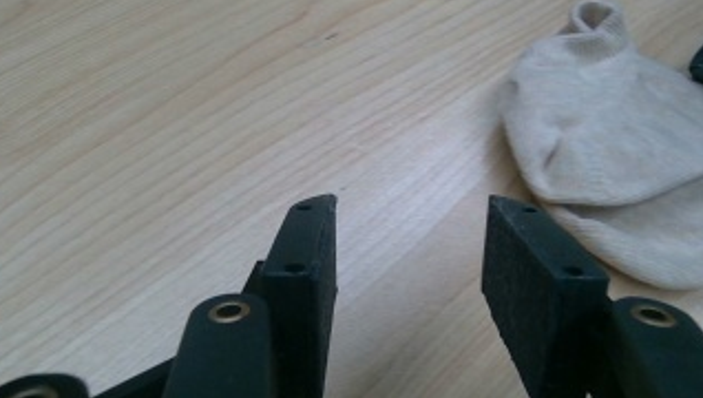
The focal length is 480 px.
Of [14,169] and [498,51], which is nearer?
[14,169]

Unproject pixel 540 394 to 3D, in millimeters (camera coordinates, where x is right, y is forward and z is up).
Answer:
(31, 76, -32)

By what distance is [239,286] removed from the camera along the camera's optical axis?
0.481 ft

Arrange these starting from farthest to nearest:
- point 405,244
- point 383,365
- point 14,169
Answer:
point 14,169, point 405,244, point 383,365

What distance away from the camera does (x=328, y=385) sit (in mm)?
130

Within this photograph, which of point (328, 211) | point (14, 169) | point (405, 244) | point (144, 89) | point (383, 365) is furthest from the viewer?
point (144, 89)

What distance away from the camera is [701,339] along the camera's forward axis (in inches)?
2.43

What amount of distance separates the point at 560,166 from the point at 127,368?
14.2cm

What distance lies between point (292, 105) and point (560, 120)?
0.10 metres

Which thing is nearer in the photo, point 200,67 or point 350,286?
point 350,286

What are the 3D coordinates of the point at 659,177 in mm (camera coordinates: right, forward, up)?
(95, 145, 6)

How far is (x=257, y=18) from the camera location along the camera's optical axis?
0.720 ft

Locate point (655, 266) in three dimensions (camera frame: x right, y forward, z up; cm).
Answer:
(9.1, 13.9, -2.0)

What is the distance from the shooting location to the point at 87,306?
144 millimetres

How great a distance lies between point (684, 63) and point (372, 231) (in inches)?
6.08

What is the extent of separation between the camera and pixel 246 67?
0.20 meters

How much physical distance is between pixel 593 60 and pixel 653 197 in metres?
0.06

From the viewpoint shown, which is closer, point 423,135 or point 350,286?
point 350,286

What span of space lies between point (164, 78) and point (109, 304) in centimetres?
9.7

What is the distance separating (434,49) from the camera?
0.672ft

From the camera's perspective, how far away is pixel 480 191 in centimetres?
16.4

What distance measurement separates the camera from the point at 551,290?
72 mm

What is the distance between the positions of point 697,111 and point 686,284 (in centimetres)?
6.9
